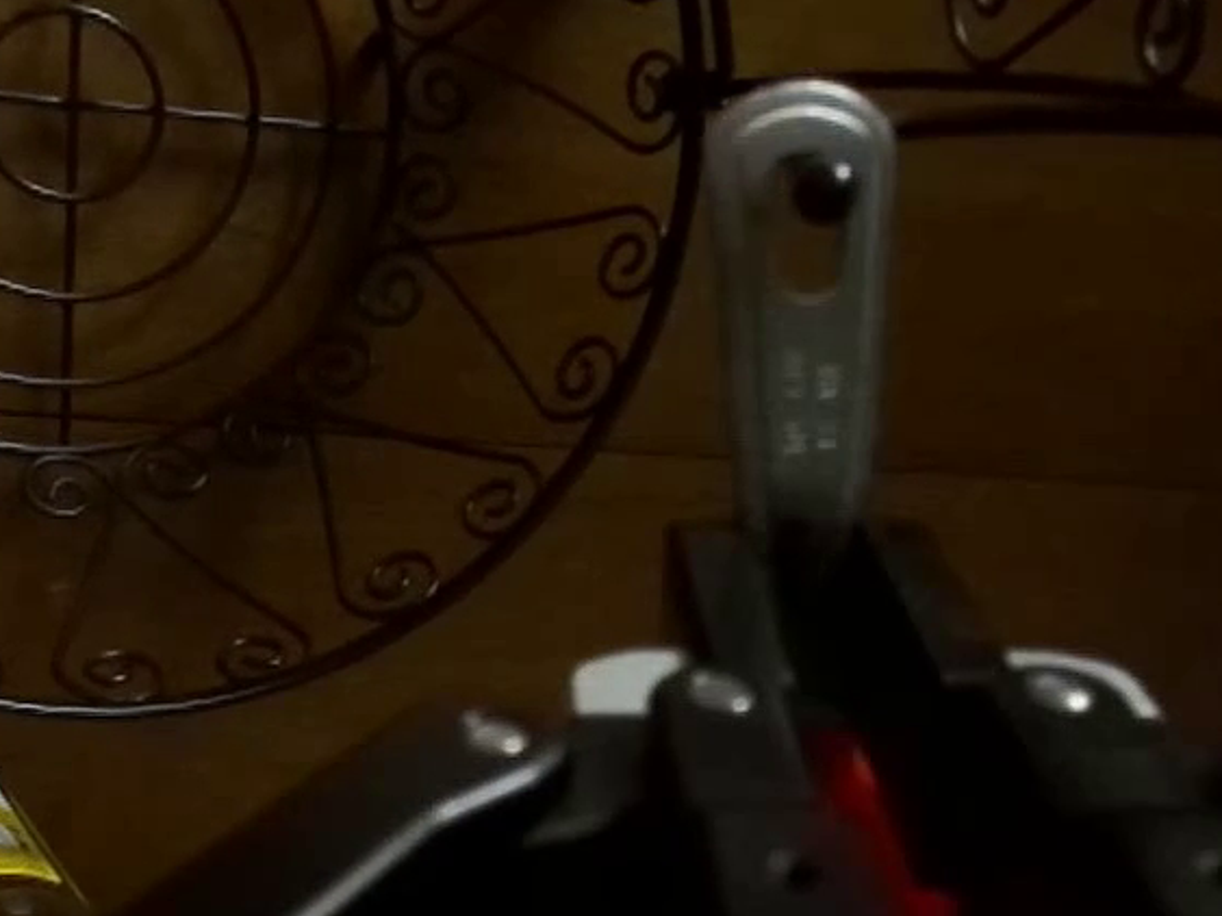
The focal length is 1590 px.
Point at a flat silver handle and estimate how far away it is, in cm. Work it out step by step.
Position in the image: (804, 317)
Edge pixels: (802, 79), (802, 524)
Size in the image = 524 - 79 = 445 px
Real size ~ 4.4 cm
Distance = focal length * real size / size in the image = 1590 * 4.4 / 445 = 15.7 cm
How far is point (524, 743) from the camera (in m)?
0.12
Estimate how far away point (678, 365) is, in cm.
61.2
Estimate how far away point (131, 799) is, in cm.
53.1
